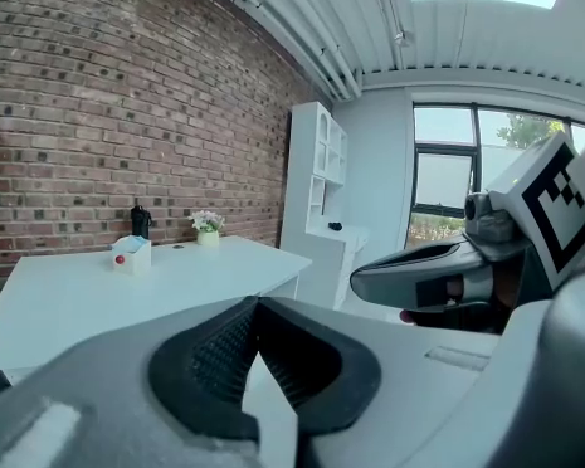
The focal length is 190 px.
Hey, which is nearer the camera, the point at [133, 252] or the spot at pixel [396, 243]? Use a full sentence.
Weighing the point at [133, 252] against the spot at pixel [396, 243] for camera distance, the nearer is the point at [133, 252].

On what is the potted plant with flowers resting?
The potted plant is on the white table.

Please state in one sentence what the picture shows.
The picture shows a wide-angle view past a gripper towards a white table with a few objects on it in a room with a brick wall and windows.

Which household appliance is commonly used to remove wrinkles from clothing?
An iron.

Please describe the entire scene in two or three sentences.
The photo shows a bright room with a brick wall on the left, large windows on the right and white furniture, including a table and a tall shelving unit. A few items stand on the table, among them a potted plant with pale flowers, a small white container and a dark upright object. Gripper hardware fills the foreground, and a panel with a black-and-white square marker is visible at the right.

